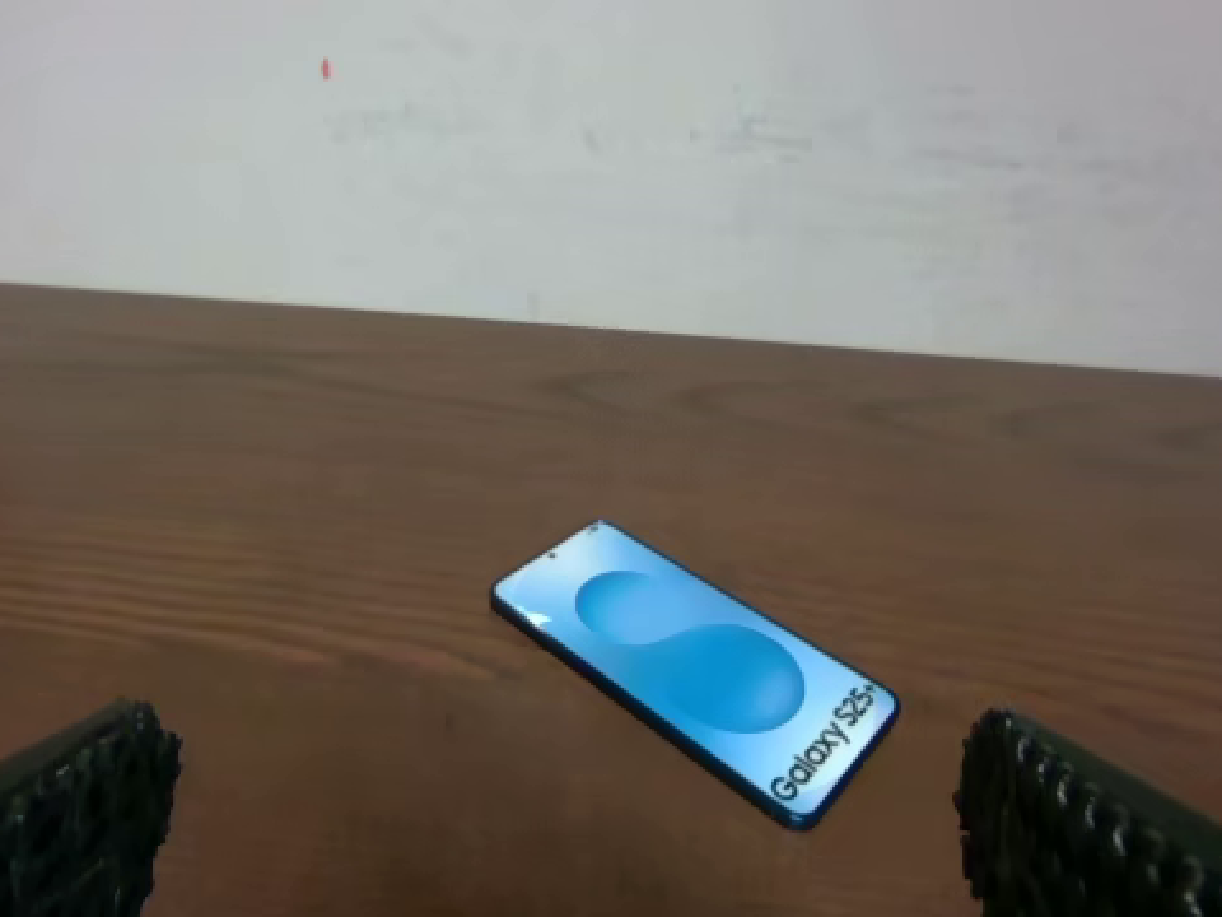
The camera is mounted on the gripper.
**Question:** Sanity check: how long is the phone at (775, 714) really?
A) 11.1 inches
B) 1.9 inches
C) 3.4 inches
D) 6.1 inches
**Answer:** D) 6.1 inches

